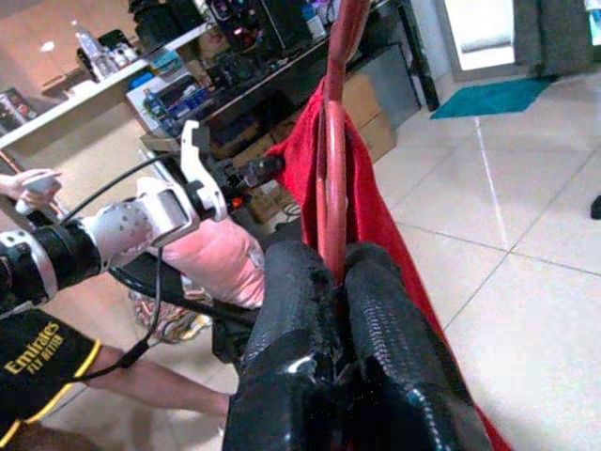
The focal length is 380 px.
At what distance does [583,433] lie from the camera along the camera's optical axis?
2.305 feet

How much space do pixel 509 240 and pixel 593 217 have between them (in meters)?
0.22

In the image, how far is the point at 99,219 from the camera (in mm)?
337

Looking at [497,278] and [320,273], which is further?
[497,278]

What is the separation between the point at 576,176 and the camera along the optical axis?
1196 millimetres

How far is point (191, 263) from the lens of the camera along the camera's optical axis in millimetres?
826

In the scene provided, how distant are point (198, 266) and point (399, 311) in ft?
2.65

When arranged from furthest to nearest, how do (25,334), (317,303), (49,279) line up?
(25,334) → (49,279) → (317,303)

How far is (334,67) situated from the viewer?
97 mm

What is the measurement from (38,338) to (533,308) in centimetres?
113.0

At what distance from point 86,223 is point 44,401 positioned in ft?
2.29

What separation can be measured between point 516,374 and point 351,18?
37.85 inches

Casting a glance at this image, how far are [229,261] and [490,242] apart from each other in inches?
31.38

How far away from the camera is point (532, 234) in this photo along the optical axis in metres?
1.10

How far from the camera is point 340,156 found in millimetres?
93

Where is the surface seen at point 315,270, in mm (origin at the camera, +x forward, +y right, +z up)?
(74, 4, -10)

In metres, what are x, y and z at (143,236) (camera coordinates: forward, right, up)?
(0.357, -0.146, -0.018)

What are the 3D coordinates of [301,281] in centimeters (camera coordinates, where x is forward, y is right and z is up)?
(7.0, 0.1, -1.2)

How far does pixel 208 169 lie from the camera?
364 millimetres

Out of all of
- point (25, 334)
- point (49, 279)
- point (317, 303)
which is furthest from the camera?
point (25, 334)

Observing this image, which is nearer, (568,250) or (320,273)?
(320,273)

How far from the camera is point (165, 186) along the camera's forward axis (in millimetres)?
365

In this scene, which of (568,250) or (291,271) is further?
(568,250)
